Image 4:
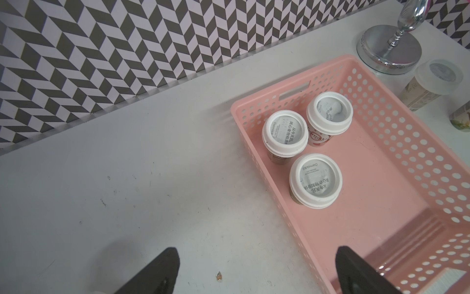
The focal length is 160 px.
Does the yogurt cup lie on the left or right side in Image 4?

right

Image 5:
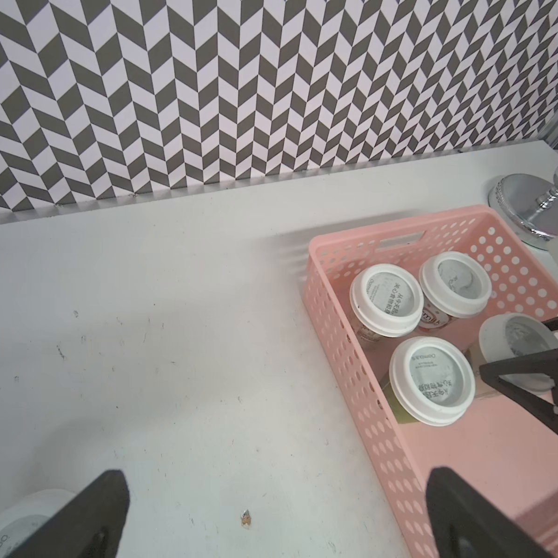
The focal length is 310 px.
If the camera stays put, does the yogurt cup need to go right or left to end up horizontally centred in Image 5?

left

